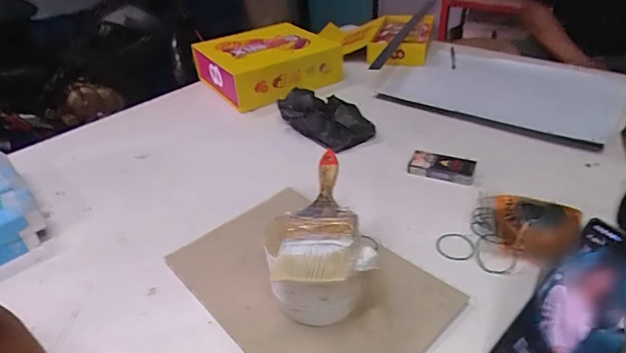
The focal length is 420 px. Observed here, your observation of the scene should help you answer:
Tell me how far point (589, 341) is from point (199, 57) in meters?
0.947

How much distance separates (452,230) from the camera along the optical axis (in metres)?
0.538

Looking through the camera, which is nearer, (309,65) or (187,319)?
(187,319)

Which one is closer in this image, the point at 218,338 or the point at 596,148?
the point at 218,338

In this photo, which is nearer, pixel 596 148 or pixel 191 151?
pixel 596 148

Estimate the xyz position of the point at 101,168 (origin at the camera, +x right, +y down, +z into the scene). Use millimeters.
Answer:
(-381, -14, 753)

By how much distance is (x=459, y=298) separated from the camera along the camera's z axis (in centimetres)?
45.2

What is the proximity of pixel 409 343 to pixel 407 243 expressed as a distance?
147mm

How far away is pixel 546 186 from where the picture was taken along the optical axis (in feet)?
2.066

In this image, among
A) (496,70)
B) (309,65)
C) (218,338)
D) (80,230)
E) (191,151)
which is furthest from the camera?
(496,70)

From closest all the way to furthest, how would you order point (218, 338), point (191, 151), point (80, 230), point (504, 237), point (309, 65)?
point (218, 338)
point (504, 237)
point (80, 230)
point (191, 151)
point (309, 65)

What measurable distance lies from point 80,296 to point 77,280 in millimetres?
29

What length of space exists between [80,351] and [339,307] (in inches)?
10.99

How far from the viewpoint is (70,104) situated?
1876mm

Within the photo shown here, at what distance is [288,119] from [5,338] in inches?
22.42

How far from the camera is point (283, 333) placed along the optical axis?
439mm

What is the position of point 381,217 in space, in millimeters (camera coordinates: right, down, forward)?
(96, 58, 583)

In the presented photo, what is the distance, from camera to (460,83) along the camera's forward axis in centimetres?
100.8

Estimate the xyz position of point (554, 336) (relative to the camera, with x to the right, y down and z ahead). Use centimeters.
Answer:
(21.1, 14.0, 36.5)

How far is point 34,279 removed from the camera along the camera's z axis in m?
0.528

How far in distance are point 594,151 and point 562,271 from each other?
39.9 cm

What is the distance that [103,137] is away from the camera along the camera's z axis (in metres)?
0.865

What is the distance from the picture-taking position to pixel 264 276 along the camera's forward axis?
0.491m
